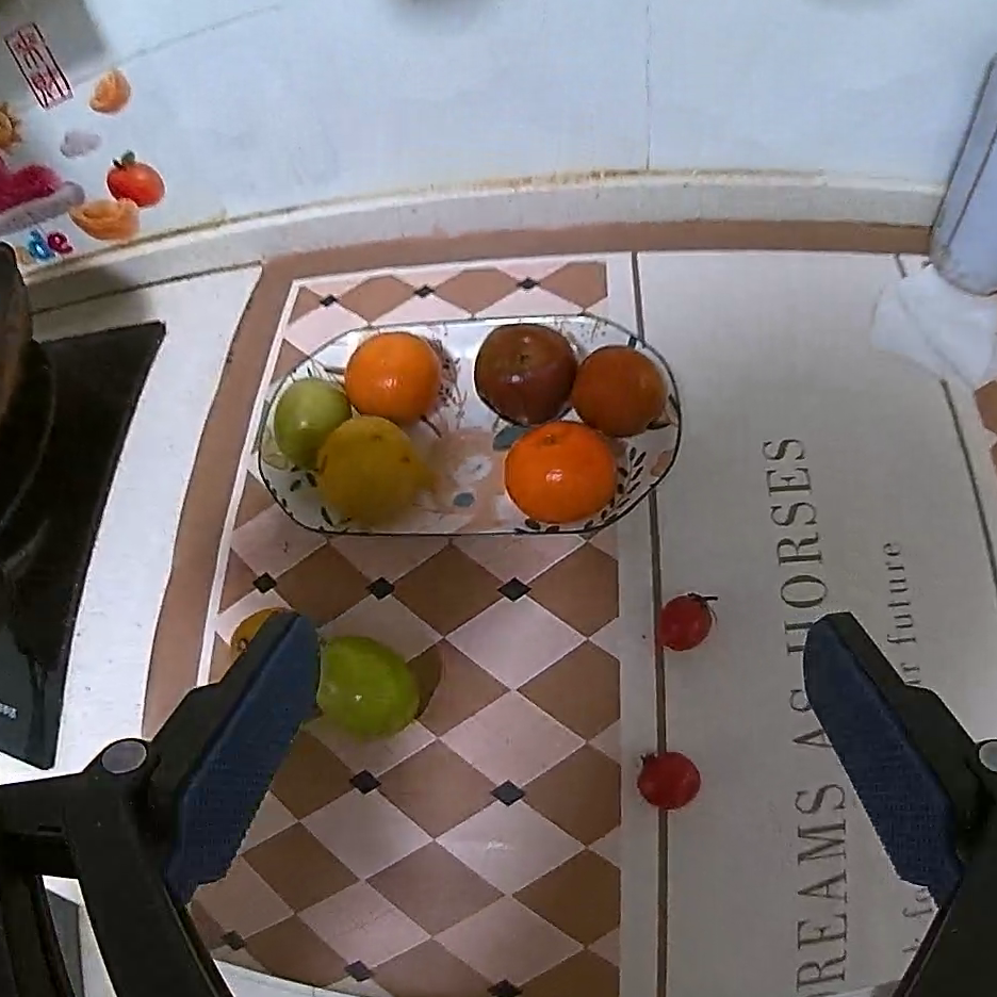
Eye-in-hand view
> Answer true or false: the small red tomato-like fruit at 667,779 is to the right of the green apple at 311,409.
true
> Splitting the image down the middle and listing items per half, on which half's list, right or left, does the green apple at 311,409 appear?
left
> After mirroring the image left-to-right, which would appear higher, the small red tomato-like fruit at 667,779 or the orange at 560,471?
the orange
